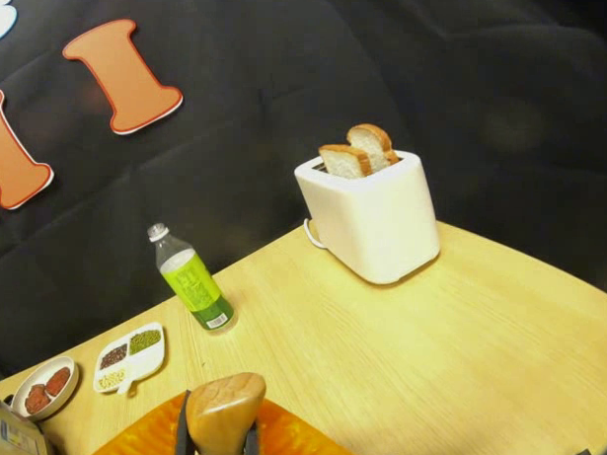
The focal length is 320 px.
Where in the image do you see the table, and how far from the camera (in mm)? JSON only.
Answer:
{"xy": [466, 366], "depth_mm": 264}

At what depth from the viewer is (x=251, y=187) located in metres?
0.705

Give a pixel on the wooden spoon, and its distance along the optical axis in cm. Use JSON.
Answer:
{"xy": [225, 409], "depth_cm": 8.0}

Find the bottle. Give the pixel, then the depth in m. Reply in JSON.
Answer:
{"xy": [189, 278], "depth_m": 0.432}

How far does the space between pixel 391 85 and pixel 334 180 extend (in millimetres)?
501

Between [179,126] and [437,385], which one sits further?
[179,126]

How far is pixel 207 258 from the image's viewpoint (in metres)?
0.700

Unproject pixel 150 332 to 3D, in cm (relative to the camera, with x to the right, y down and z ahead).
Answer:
(-28.2, 22.7, 51.7)

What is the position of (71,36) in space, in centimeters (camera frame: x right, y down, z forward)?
(-45.4, -51.3, 43.7)

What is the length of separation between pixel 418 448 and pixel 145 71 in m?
0.807

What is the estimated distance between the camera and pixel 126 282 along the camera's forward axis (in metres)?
0.630

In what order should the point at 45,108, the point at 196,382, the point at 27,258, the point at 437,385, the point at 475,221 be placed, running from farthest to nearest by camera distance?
the point at 475,221
the point at 27,258
the point at 45,108
the point at 196,382
the point at 437,385

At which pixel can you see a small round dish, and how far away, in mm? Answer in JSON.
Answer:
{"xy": [46, 387], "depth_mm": 401}

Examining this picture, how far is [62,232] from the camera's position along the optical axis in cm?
54.0

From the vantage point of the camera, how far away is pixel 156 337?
494mm

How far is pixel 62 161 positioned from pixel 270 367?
1.984 feet

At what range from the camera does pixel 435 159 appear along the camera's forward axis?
761mm

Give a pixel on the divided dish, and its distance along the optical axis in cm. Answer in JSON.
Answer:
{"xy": [130, 355], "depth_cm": 45.9}

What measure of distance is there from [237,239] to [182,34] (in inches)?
22.24

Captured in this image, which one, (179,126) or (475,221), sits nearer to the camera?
(179,126)

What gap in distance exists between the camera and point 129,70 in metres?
0.524

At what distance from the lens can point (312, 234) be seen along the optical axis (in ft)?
2.231
